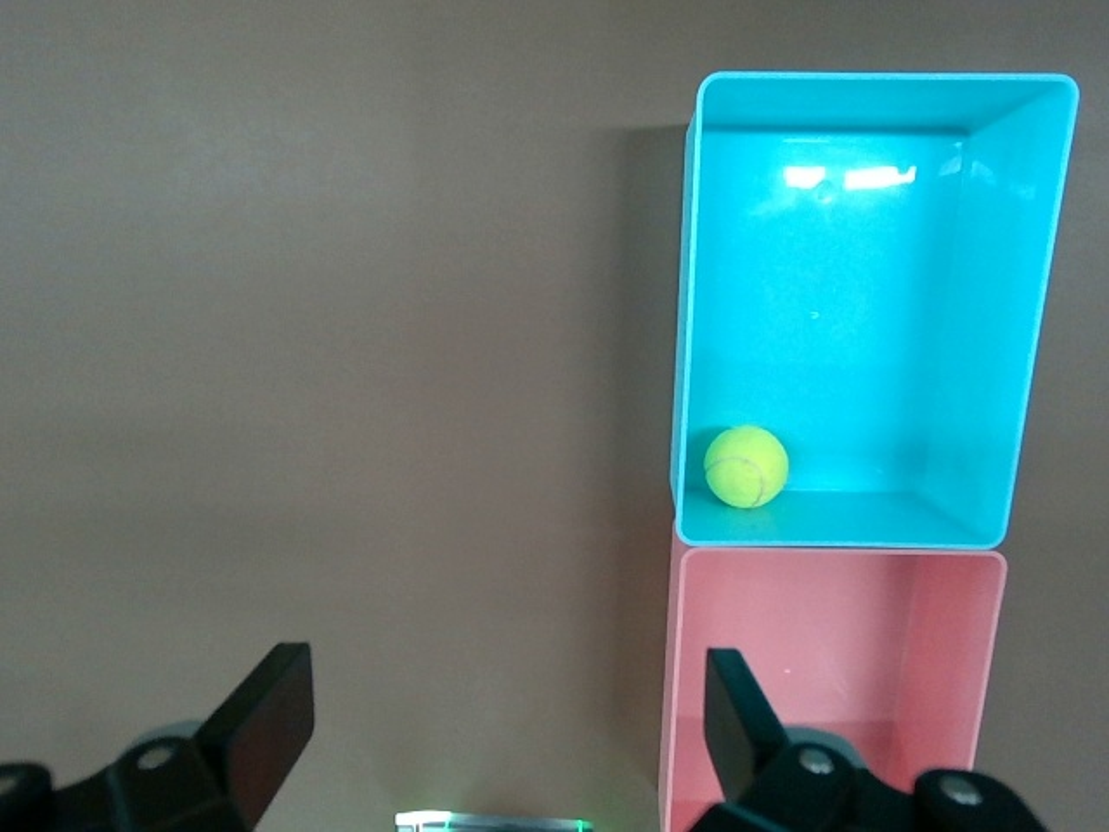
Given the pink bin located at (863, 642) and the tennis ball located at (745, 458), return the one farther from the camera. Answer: pink bin
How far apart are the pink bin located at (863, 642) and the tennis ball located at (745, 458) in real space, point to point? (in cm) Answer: 23.1
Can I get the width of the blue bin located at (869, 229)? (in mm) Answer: 244
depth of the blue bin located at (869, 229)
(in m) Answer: 0.533
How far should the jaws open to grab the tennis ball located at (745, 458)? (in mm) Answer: 64
